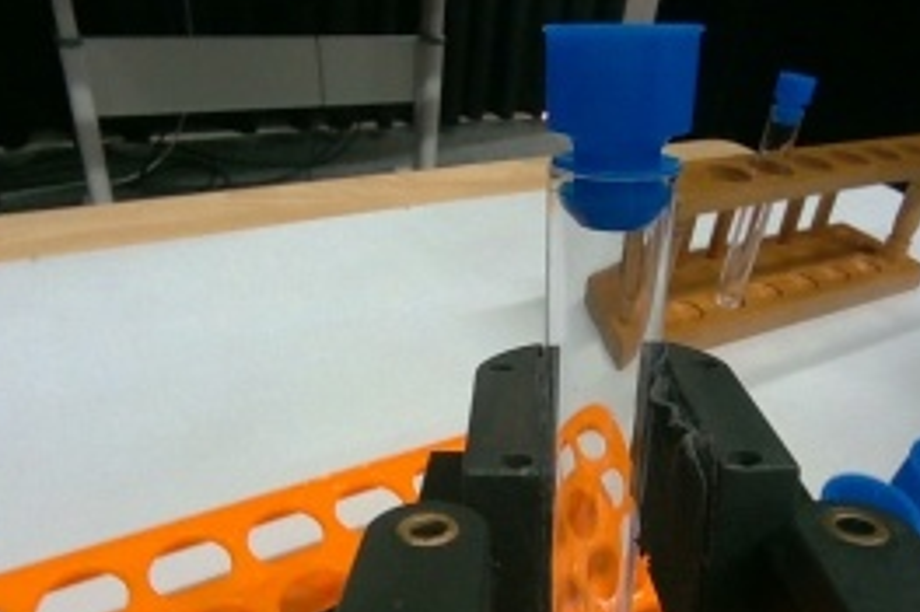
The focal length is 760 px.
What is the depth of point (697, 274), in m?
0.41
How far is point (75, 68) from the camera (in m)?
1.42
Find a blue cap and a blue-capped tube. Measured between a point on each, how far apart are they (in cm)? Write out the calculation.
Blue cap: at (624, 124), depth ≈ 6.4 cm
Blue-capped tube: at (620, 306), depth ≈ 7.3 cm
Difference in the image plane ≈ 1.4 cm
Depth difference = 7.3 - 6.4 = 0.9 cm
Total distance = sqrt(difference in the image plane^2 + depth difference^2) = sqrt(1.4^2 + 0.9^2) = 1.7 cm
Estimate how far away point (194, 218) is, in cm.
45.9
